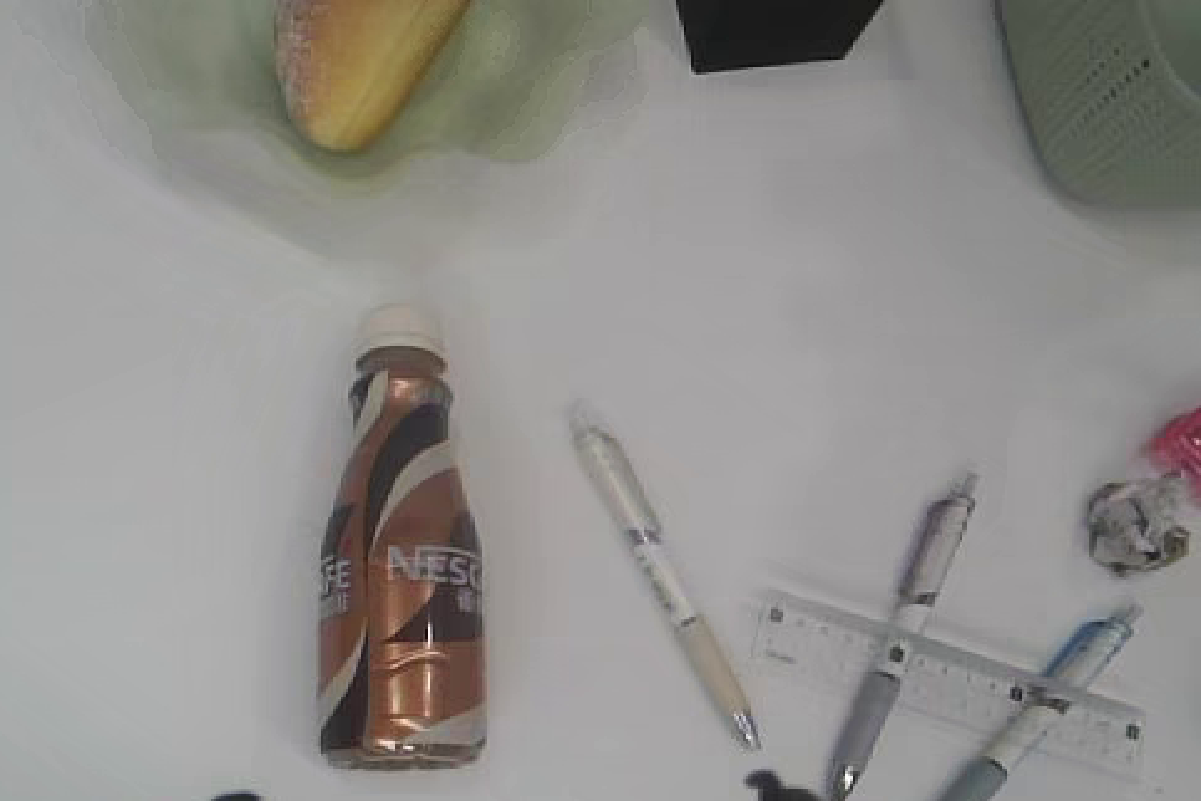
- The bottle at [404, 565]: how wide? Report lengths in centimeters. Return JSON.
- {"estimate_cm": 5.1}
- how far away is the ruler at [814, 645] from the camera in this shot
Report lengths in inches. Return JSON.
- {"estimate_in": 18.8}
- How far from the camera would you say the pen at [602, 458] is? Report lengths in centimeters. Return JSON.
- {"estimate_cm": 47.2}
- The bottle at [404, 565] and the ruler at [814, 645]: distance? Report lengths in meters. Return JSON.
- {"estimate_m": 0.175}
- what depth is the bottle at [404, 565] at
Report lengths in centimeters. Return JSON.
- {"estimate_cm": 40.3}
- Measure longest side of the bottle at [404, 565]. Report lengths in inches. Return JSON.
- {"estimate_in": 6.5}
